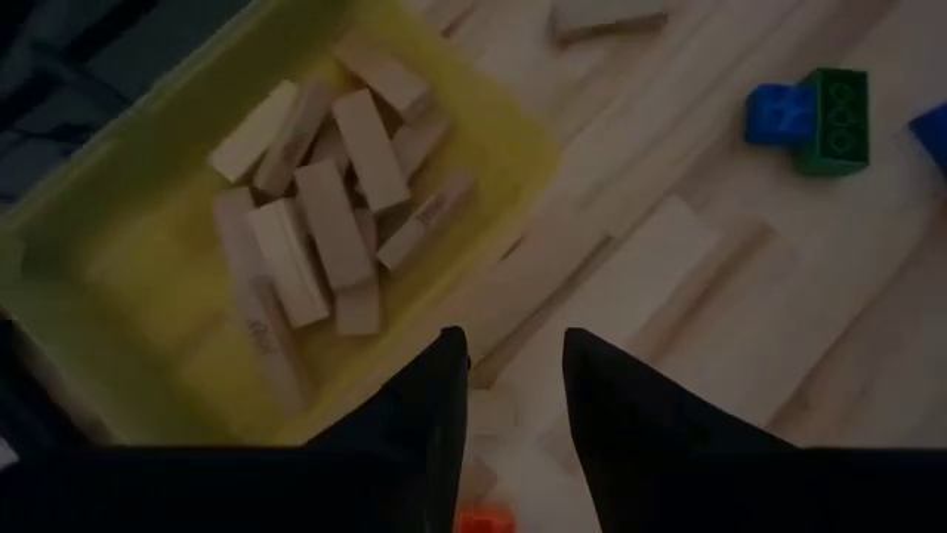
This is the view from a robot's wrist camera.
<question>If the arm jogs its gripper a bit to the right in the camera image, does that move it away from or toward the small blue brick at pixel <780, 104>?</question>
<answer>toward</answer>
<question>False or true: from the camera, it is false that the plain tan wooden block at pixel <382, 182> is left of the small blue brick at pixel <780, 104>?</question>
<answer>false</answer>
<question>If a perception system reported the plain tan wooden block at pixel <382, 182>'s side relative to the gripper in the camera view without error, which side would it report, left or right?</question>
<answer>left</answer>
